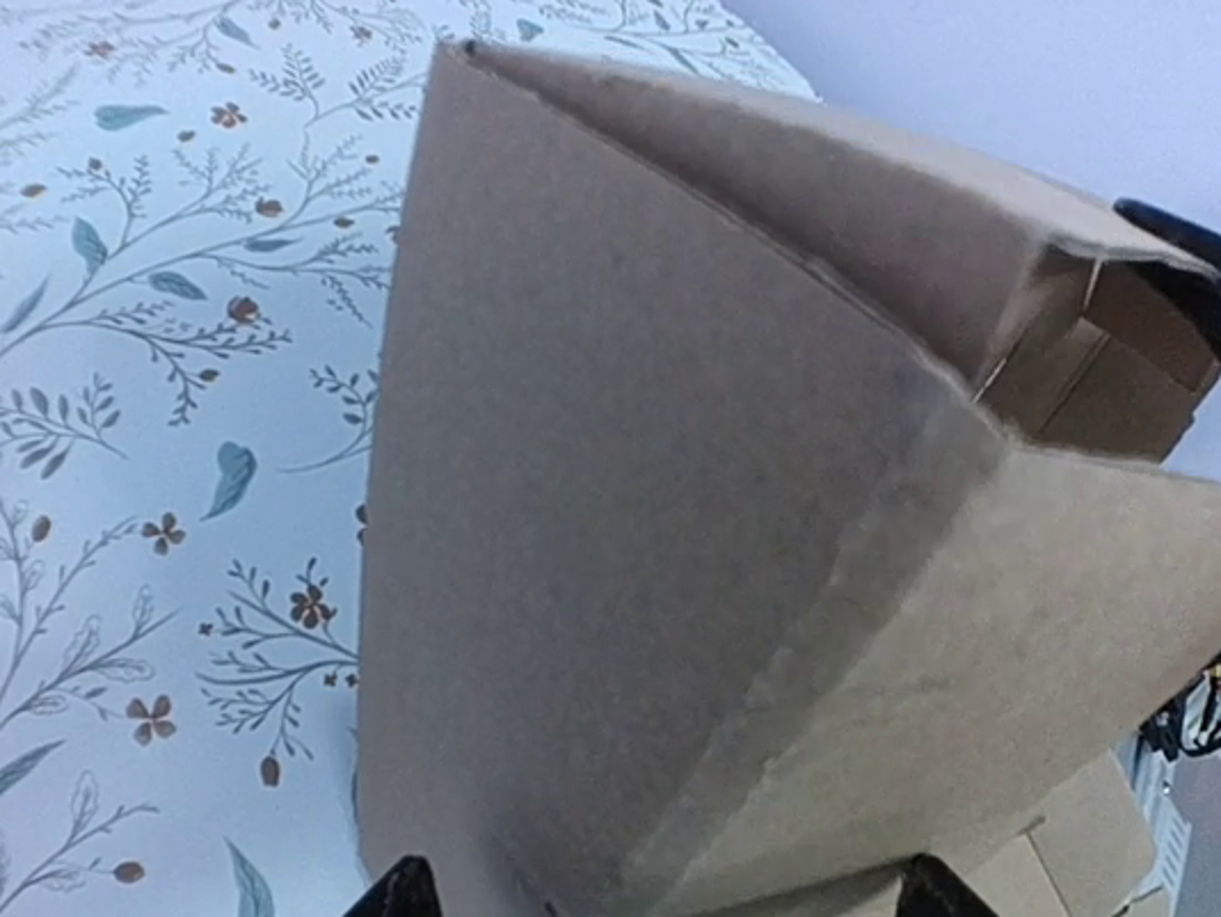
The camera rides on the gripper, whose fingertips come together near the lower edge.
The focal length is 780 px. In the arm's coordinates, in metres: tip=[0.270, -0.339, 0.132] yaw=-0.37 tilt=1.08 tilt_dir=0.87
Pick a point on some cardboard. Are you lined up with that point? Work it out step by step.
Cardboard: pixel (865, 614)
Where the gripper would land if lowered vertically: (670, 904)
Gap right in the image ≈ -0.022 m (measured in the arm's xy plane; from this camera angle, the point appears right of the landing spot)
Gap up in the image ≈ 0.015 m
Image right, in the arm's axes = (cos(yaw), sin(yaw)) = (cos(-0.37), sin(-0.37)) = (0.932, -0.362)
Image up, in the arm's axes = (-sin(yaw), cos(yaw)) = (0.362, 0.932)
Move = gap right · image right + gap up · image up = -0.022 · (0.932, -0.362) + 0.015 · (0.362, 0.932) = (-0.015, 0.022) m
Target = tip + move = (0.270, -0.339) + (-0.015, 0.022) = (0.255, -0.317) m
Distance to move = √((-0.015)² + 0.022²) = 0.027 m
Lined up (within 0.02 m)? 0.027 ≥ 0.02, so no
